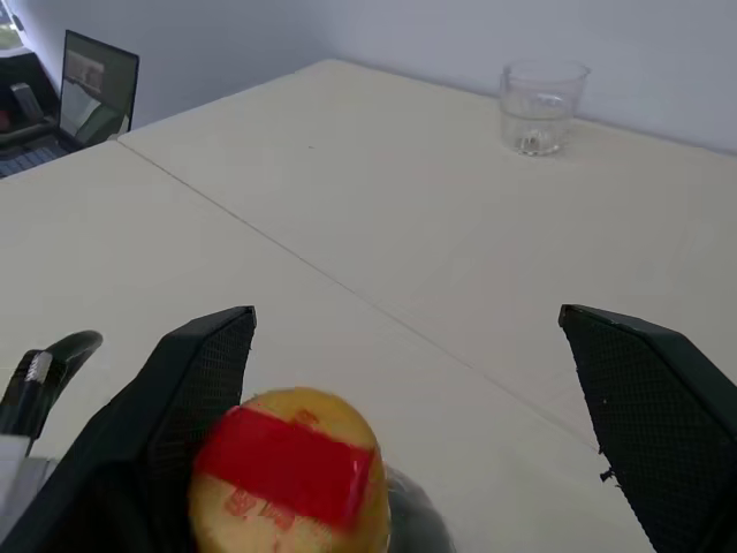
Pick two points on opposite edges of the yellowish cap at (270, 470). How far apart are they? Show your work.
True size ≈ 2.9 cm
Edges: (192, 470), (385, 470)
Apparent size = 385 − 192 = 193 px
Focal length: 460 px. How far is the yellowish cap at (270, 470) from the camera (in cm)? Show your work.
Distance from the camera = focal length × true size ÷ apparent size = 460 × 2.9 ÷ 193 = 6.9 cm
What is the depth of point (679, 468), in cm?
6.5
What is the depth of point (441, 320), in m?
0.314
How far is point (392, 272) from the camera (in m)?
0.356
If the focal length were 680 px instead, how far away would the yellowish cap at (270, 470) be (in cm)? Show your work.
Distance from the camera = focal length × true size ÷ apparent size = 680 × 2.9 ÷ 193 = 10.2 cm
